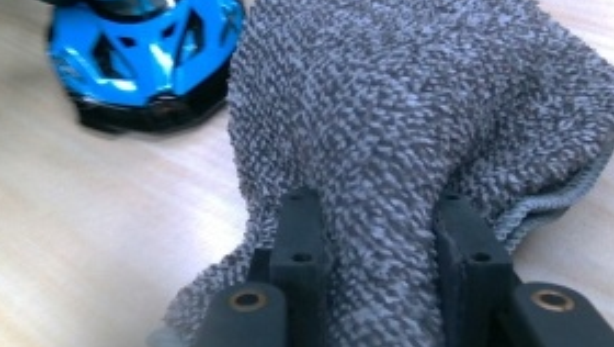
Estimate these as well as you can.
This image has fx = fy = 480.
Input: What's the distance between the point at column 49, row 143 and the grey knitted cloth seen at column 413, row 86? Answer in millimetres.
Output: Roughly 133 millimetres.
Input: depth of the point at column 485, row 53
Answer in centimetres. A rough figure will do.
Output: Roughly 10 centimetres.
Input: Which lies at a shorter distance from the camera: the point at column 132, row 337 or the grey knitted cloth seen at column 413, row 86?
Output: The grey knitted cloth seen at column 413, row 86.
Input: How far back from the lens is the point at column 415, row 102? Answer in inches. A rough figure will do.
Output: Roughly 4 inches.
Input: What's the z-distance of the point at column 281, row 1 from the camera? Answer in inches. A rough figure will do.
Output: Roughly 5 inches.
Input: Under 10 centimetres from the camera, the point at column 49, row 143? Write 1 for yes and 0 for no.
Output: 0
